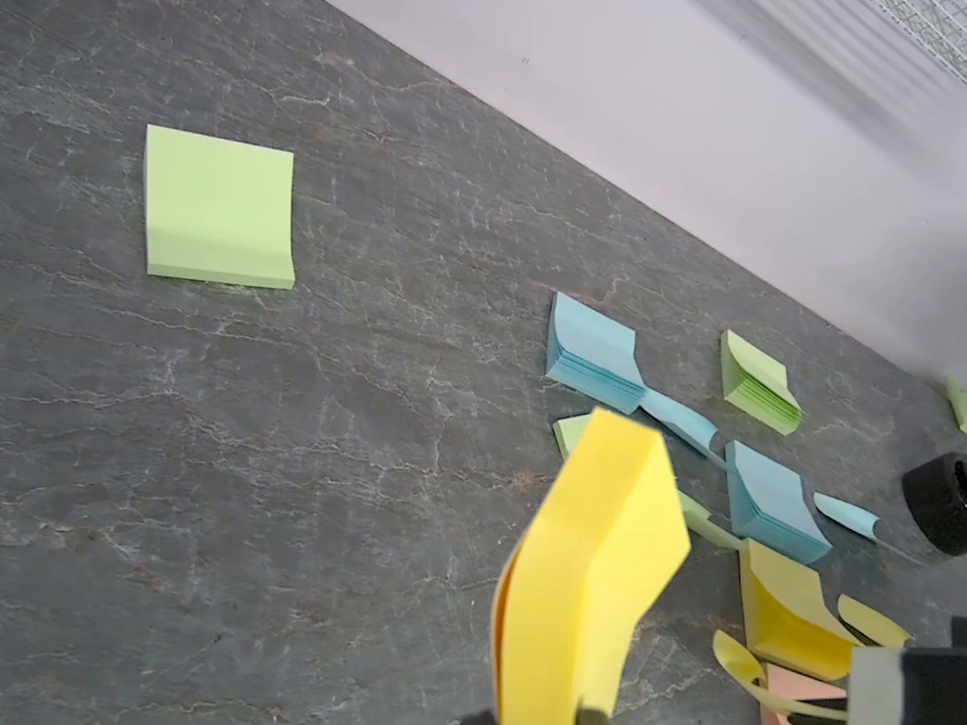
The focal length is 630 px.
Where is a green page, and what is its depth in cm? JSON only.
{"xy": [216, 183], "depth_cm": 35.9}
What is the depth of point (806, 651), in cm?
42.7
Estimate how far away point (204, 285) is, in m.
0.355
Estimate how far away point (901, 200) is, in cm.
68.2
